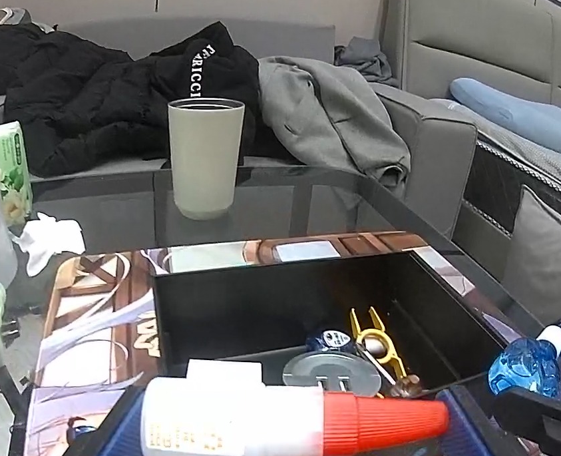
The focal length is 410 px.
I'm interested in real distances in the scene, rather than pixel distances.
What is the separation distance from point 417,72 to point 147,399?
1572 millimetres

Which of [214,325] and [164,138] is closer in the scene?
[214,325]

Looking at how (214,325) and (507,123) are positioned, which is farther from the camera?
(507,123)

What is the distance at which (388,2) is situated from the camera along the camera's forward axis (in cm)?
142.1

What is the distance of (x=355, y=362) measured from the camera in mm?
241

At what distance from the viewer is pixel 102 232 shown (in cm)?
42.3

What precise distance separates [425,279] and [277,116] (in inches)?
28.45

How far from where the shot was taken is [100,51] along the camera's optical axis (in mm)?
1082

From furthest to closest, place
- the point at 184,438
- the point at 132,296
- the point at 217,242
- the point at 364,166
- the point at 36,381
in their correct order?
the point at 364,166 > the point at 217,242 > the point at 132,296 > the point at 36,381 > the point at 184,438

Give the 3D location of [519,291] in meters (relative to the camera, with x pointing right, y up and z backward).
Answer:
(0.471, -0.115, -0.702)

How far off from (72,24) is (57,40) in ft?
1.012

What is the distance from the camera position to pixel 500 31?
145.4 cm

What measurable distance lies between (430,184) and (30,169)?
37.80 inches

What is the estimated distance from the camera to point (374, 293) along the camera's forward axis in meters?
0.278

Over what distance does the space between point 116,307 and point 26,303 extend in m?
0.087

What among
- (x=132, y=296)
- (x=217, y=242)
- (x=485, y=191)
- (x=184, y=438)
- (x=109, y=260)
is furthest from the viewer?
(x=485, y=191)

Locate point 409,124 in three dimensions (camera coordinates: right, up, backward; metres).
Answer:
(0.318, 0.266, -0.967)

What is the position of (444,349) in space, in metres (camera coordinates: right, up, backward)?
(0.104, -0.076, -0.237)

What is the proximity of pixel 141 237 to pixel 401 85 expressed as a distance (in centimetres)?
127.2

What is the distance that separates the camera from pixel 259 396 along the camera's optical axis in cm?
10.1

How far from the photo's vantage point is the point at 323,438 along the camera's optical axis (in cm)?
9.4

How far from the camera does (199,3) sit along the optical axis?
1.329 m

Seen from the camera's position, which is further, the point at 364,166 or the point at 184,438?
the point at 364,166
